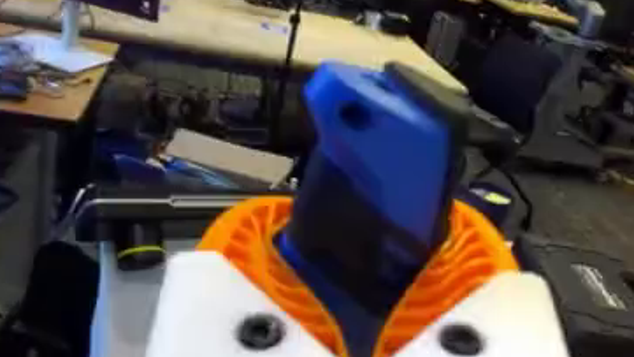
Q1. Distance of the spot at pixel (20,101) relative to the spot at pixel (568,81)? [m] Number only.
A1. 3.23

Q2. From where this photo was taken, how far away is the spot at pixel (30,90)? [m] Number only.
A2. 1.20

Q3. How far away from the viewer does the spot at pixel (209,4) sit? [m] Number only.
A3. 2.13

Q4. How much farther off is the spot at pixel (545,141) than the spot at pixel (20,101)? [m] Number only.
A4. 2.71

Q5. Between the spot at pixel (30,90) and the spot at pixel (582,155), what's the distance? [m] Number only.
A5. 3.36

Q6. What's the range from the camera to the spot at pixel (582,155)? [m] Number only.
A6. 3.80

